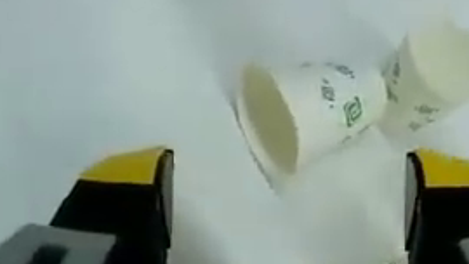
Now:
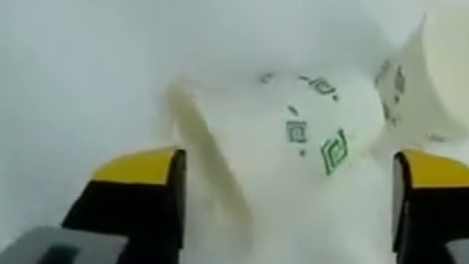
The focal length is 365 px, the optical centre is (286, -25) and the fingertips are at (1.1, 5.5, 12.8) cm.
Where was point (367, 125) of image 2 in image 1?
[375, 100]
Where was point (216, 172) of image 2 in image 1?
[267, 129]
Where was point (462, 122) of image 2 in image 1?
[440, 92]
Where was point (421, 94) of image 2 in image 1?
[411, 77]
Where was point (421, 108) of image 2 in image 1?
[412, 87]
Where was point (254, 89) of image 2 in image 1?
[298, 71]
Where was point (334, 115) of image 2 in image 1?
[352, 88]
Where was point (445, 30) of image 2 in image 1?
[425, 35]
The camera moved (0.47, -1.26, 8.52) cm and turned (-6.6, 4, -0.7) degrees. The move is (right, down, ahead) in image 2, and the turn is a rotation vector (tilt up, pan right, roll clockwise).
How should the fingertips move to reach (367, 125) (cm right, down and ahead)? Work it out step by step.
In image 1: (375, 100)
Lens distortion: large, but it has little effect on this depth
Corrected for the turn = (375, 100) rotated by (6.6, -4, 0.7) degrees = (345, 54)
Shift in y = 54 - 125 = -71 px
Pixels from centre = 54 - (-25) = 79 px
Depth = (focal length × move down - pixels from centre × move ahead) / shift = (365 × (-1.26) - 79 × 8.52) / (-71) = (-459.9 - 673.08) / (-71) = -1132.98 / (-71) = 16.0 cm
Right of the camera ≈ 3.8 cm
Down from the camera ≈ 7.1 cm
From the fingertips = (right, down, depth) - fingertips = (3.8, 7.1, 16.0) - (1.1, 5.5, 12.8) = (2.7, 1.6, 3.2) cm
Would closing now pinch that exact spot? no
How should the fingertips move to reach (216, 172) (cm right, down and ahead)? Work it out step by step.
In image 1: (267, 129)
Lens distortion: too large to triangulate
Depth ≈ 16.3 cm
Right of the camera ≈ -3.6 cm
Down from the camera ≈ 9.9 cm
From the fingertips = (right, down, depth) - fingertips = (-3.6, 9.9, 16.3) - (1.1, 5.5, 12.8) = (-4.7, 4.4, 3.5) cm
Would closing now pinch that exact spot? no
